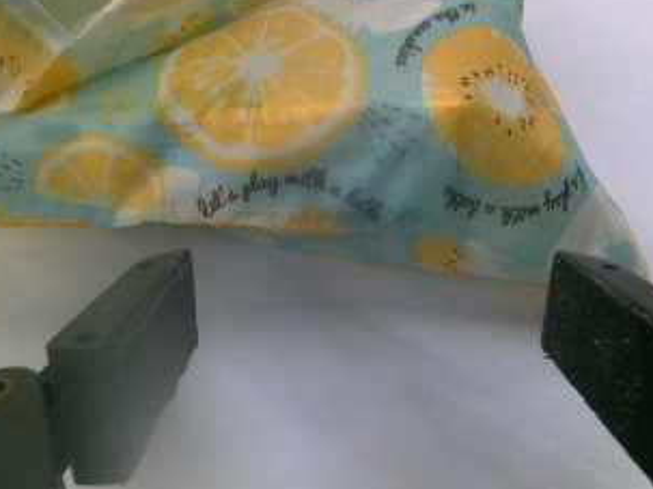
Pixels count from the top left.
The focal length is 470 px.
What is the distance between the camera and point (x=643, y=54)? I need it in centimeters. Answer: 23.3 centimeters
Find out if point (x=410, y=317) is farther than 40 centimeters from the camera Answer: No
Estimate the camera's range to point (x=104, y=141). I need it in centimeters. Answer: 12.5 centimeters
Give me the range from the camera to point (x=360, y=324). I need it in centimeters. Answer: 17.6 centimeters
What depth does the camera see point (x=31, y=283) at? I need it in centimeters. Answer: 20.2 centimeters
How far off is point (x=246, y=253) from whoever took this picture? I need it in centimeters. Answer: 19.7 centimeters
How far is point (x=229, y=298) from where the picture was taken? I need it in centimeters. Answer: 18.8 centimeters
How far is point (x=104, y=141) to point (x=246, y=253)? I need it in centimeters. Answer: 8.3 centimeters
